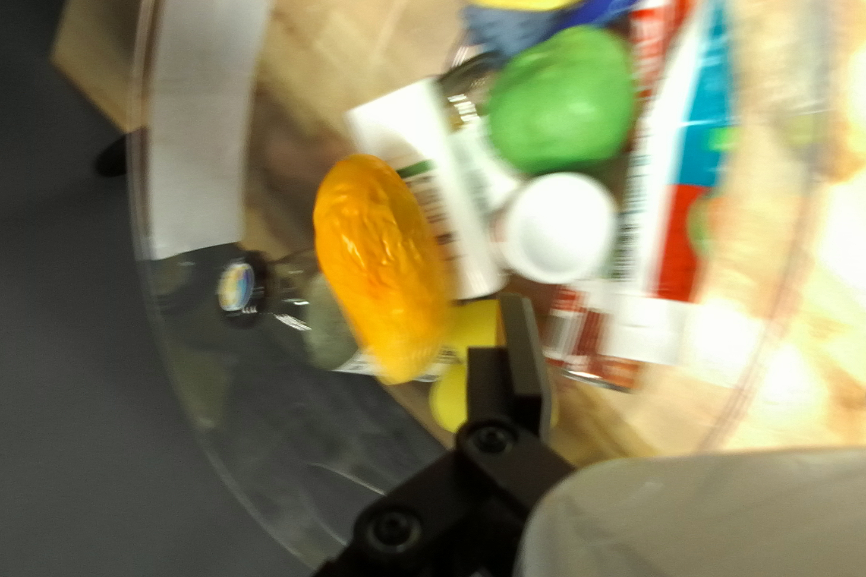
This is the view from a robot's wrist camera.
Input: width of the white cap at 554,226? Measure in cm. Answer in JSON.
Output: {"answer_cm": 5.1}
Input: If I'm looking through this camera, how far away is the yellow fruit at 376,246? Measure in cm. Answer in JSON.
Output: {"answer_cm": 30.2}
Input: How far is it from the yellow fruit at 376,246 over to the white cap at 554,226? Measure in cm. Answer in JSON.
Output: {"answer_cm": 8.5}
